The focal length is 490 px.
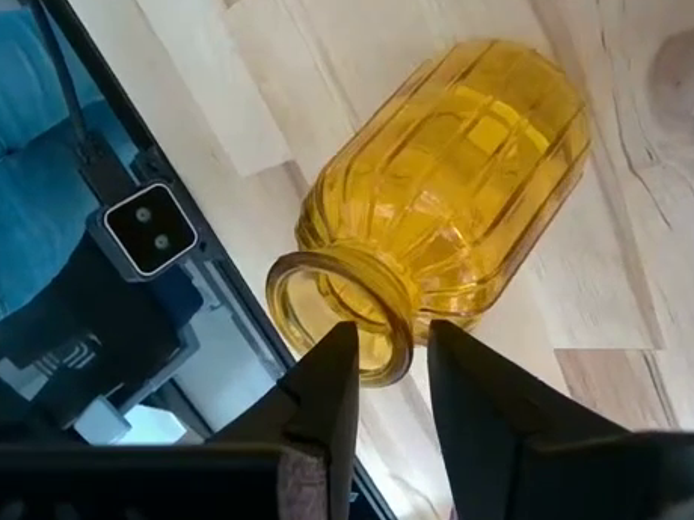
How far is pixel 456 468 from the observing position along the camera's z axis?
0.280ft

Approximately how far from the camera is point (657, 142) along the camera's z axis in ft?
0.501

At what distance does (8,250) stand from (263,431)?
2.660 ft

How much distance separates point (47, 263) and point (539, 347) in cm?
79.7

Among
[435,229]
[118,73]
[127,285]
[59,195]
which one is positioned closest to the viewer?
[435,229]

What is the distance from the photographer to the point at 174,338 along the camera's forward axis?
1.129 m

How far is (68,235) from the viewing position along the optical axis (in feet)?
2.654

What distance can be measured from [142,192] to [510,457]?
26.4cm

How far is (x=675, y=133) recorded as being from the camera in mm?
149

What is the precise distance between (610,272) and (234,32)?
185mm

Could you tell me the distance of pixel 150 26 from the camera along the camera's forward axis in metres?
0.238

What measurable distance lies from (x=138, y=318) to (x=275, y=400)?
3.804 feet

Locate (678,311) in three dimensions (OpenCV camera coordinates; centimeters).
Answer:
(12.2, 1.9, 18.0)

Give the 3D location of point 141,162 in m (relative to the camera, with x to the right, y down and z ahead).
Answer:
(-0.122, -0.058, 0.289)

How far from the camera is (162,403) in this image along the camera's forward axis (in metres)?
3.256

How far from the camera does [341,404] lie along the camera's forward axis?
0.072 metres

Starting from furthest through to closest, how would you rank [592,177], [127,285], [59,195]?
[127,285]
[59,195]
[592,177]

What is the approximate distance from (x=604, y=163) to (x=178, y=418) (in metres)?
3.620

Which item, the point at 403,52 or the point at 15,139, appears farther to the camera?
the point at 15,139

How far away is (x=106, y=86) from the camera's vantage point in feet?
0.922

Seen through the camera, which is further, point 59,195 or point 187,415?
point 187,415

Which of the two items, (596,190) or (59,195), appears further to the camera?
(59,195)

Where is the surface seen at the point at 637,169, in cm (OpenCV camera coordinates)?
(9.5, -3.0, 16.1)
